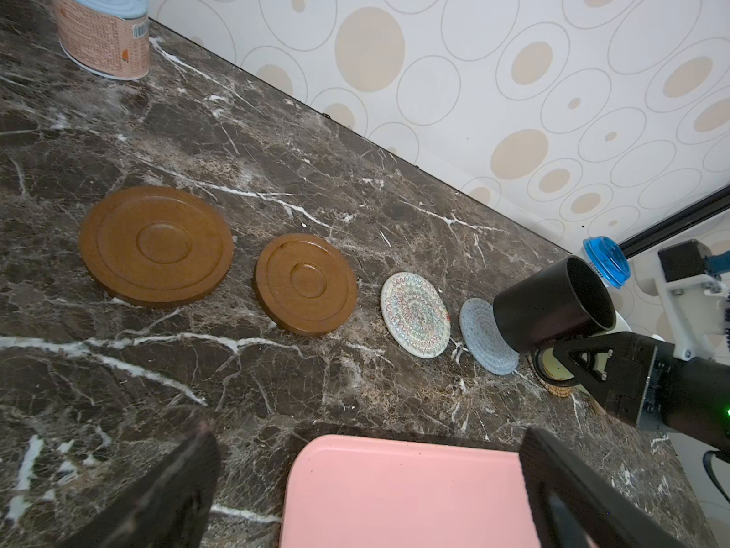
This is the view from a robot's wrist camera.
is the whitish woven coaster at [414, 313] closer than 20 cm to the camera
No

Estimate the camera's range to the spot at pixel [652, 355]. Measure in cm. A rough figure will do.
Approximately 23 cm

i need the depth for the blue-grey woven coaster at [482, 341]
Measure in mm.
Approximately 418 mm

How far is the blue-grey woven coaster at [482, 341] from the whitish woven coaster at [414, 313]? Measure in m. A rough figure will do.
Approximately 0.12 m

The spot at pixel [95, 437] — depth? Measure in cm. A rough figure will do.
Approximately 20 cm

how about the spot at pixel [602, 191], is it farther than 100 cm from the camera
No

